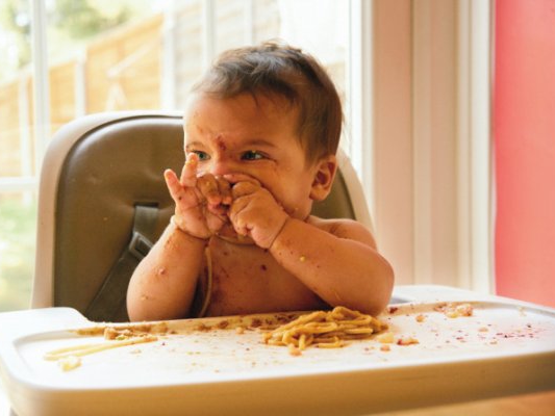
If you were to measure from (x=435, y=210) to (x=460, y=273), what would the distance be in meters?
0.16

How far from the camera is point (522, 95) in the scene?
5.04ft

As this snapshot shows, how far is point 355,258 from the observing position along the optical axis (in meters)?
0.94

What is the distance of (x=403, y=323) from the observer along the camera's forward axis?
0.87 m

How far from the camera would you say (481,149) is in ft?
5.61

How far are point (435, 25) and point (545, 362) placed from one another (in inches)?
48.9

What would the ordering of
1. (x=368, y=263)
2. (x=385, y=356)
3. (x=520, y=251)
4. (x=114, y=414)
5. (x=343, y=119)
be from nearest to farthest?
1. (x=114, y=414)
2. (x=385, y=356)
3. (x=368, y=263)
4. (x=343, y=119)
5. (x=520, y=251)

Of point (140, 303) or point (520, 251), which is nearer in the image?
point (140, 303)

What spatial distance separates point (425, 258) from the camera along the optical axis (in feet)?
6.04

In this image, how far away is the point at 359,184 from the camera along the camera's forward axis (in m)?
1.26

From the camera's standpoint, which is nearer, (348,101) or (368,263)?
(368,263)

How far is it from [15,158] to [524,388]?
1.42 meters

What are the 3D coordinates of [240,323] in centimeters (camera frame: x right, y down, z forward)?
(-4, 13, 86)

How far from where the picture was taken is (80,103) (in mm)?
1993

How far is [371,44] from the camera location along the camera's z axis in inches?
68.8

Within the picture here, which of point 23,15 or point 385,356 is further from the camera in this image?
point 23,15

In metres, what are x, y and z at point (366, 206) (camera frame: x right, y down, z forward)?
(0.15, 0.00, 1.25)

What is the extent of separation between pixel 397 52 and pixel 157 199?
33.9 inches

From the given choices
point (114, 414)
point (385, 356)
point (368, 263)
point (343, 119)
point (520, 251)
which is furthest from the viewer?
point (520, 251)

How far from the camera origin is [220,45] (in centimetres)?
177

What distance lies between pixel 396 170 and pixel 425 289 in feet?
2.44

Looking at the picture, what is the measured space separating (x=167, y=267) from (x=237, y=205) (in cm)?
14

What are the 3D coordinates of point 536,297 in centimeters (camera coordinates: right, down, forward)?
(51, 18, 152)
